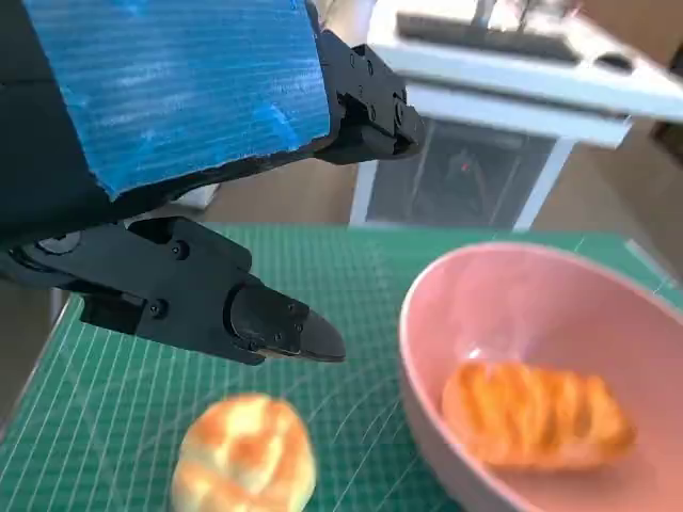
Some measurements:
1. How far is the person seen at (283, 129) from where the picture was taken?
No person in this image.
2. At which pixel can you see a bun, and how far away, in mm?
(242, 465), 204mm
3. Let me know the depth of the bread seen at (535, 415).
238mm.
